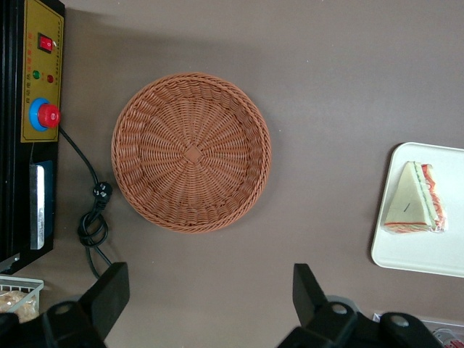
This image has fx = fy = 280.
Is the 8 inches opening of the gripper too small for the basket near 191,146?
Yes.
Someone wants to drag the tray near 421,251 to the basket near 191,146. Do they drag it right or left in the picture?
Left.
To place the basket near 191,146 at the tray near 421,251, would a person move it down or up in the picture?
Down.
